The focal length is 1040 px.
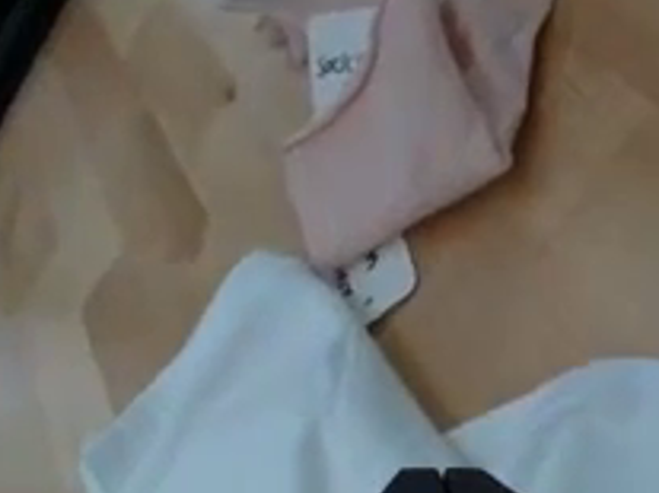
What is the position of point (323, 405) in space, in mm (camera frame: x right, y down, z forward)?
(-2, 43, 274)

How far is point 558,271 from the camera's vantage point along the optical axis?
265 mm

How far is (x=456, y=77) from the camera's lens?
0.986ft

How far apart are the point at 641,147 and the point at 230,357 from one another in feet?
0.46

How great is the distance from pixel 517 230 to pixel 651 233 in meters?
0.04

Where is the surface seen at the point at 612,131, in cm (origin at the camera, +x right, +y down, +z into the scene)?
(7.3, -2.9, 26.8)

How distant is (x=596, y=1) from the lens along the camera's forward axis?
0.29 meters

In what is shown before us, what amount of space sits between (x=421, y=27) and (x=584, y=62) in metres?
0.05

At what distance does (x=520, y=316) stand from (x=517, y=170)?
0.145ft

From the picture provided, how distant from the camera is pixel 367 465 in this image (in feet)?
0.84

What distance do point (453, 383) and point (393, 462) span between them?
0.04m

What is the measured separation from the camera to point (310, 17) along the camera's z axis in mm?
381

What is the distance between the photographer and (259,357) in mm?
313

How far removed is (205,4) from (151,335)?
161mm

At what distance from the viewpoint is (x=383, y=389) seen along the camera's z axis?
271 mm

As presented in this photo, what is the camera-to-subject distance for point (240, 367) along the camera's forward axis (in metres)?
0.32

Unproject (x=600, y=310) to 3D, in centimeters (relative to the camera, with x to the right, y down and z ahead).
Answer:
(6.6, 1.6, 25.1)

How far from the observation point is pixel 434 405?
282 millimetres
